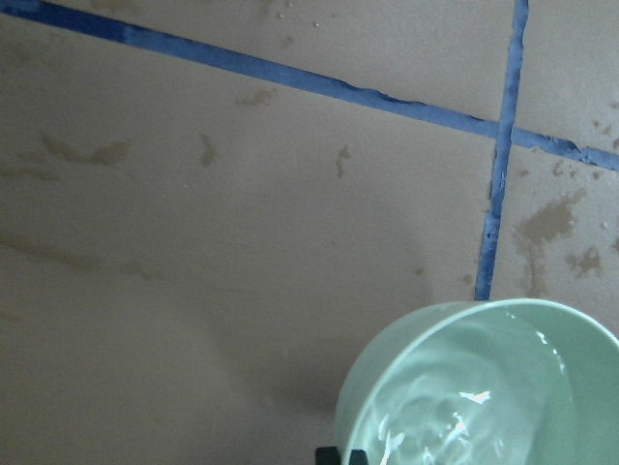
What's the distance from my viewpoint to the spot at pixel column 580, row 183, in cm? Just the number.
28.0
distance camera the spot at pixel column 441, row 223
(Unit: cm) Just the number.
25.7
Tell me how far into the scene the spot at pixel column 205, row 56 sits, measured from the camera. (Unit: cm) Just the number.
22.4
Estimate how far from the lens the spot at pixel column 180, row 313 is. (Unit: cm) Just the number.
22.2
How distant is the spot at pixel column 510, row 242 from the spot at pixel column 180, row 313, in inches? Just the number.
7.5
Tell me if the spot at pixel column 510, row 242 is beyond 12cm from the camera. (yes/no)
Yes.
